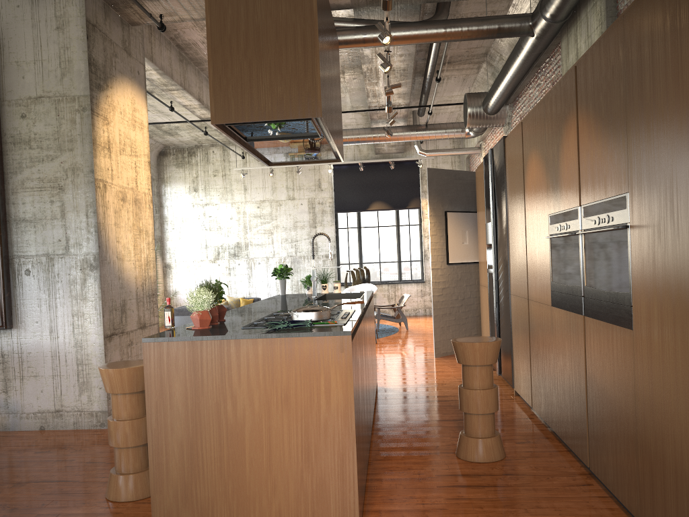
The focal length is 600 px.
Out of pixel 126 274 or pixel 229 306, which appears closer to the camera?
pixel 126 274

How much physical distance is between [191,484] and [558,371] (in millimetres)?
3157

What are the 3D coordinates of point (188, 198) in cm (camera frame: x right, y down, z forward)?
(-461, -234, 1757)

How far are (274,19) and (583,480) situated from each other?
3.76 m

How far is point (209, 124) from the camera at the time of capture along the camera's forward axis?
41.1ft

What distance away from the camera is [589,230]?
411cm

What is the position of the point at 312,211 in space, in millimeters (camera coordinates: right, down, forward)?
(-927, -1914, 17292)

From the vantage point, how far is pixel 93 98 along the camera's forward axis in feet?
20.6

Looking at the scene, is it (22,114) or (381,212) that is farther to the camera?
(381,212)

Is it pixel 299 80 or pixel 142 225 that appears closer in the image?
pixel 299 80

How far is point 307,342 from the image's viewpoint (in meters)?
3.47

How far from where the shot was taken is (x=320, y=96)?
3.48 m

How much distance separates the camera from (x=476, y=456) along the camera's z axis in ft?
15.7

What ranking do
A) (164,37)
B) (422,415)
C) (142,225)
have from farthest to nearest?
(164,37)
(142,225)
(422,415)

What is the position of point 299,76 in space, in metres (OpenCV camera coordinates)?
(-0.27, -1.17, 3.48)

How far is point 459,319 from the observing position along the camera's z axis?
10.2 meters

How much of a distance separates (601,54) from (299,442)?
9.95 ft

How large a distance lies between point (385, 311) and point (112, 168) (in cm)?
1143

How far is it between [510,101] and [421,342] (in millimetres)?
4735

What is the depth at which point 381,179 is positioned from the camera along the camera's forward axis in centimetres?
1708

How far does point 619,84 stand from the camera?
11.5ft

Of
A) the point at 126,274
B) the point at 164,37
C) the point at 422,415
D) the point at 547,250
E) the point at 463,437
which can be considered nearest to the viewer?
the point at 463,437

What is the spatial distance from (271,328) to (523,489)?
7.07ft
